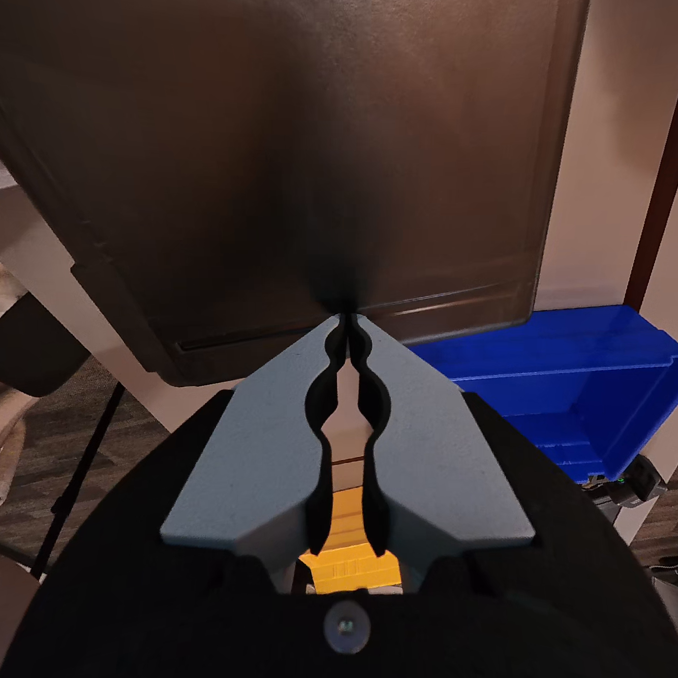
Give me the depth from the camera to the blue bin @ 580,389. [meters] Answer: 0.519 meters
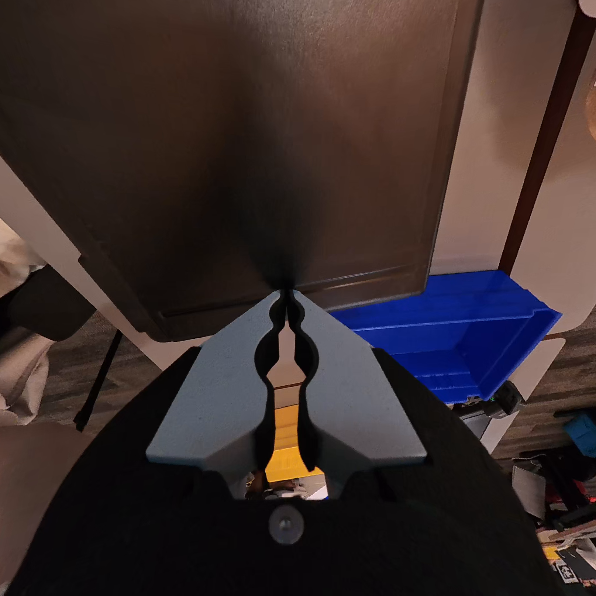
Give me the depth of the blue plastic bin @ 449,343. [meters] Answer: 0.554 meters
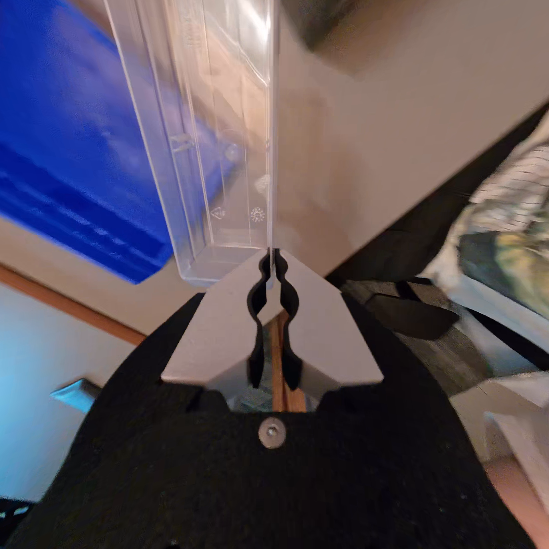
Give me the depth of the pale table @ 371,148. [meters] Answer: 0.316 meters
